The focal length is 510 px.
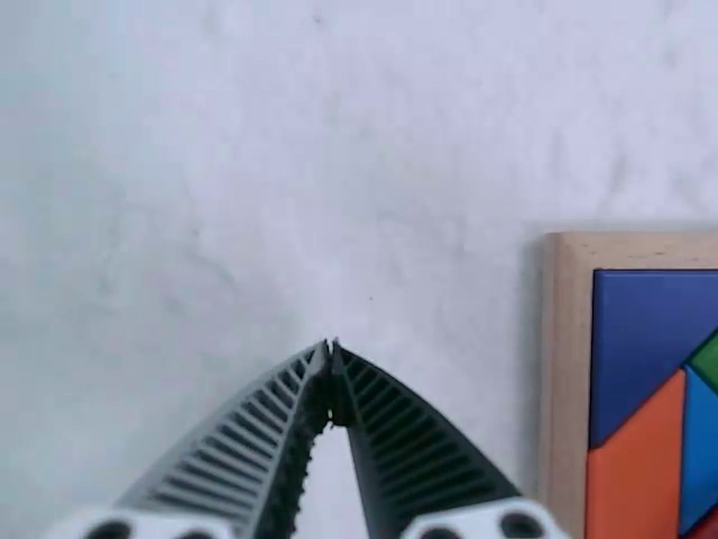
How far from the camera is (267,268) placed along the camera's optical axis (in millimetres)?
136

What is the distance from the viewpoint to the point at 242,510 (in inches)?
3.25

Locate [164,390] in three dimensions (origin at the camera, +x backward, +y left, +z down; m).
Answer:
(-0.139, 0.050, 0.035)

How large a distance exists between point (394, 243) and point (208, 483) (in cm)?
7.4

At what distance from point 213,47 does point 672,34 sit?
12.0 centimetres

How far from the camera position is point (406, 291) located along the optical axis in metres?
0.137

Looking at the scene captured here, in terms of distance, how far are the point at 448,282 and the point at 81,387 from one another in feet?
0.339

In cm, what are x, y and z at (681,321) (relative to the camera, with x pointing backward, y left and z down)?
(-13.1, -8.6, 1.5)

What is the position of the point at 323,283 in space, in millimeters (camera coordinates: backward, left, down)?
(-136, 6, 5)

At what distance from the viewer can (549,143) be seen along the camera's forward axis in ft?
0.439

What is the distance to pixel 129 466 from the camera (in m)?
0.142

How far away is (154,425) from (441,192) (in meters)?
0.100

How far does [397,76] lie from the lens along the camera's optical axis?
132 millimetres

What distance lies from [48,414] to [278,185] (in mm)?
89

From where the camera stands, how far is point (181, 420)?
14.0cm

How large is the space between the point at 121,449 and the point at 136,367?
0.024m

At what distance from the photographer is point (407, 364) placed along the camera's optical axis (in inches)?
5.50

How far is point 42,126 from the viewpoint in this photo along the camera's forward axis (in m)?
0.132
